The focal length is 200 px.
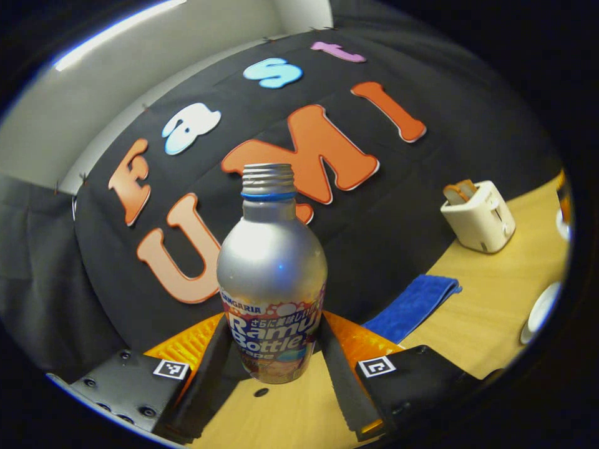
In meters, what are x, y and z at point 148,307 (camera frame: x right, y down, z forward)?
(-0.458, 0.296, 0.435)

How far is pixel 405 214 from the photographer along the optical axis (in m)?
0.50

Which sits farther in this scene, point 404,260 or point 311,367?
point 404,260

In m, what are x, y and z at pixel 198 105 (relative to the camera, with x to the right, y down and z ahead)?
(-0.331, -0.481, 0.515)

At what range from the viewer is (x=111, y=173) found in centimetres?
49.1

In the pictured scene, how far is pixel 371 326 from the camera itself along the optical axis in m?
0.42

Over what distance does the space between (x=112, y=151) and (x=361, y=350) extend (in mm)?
995

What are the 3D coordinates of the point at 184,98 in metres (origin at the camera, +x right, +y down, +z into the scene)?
(-0.411, -0.556, 0.520)

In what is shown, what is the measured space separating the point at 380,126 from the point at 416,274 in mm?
488

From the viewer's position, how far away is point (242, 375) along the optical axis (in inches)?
17.15

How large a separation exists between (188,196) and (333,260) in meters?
0.43

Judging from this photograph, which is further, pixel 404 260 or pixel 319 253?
pixel 404 260

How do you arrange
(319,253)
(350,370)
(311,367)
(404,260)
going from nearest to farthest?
(350,370), (319,253), (311,367), (404,260)

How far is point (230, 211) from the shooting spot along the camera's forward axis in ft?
1.55

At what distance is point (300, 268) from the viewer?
0.09 meters

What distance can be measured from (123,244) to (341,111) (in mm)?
843

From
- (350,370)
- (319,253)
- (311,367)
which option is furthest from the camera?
(311,367)

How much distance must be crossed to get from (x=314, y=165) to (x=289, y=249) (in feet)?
1.44

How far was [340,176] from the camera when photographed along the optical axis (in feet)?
1.60

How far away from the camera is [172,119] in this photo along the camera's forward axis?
0.51 m

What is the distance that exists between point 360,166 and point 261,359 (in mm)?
511

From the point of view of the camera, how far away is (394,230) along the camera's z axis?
502 mm
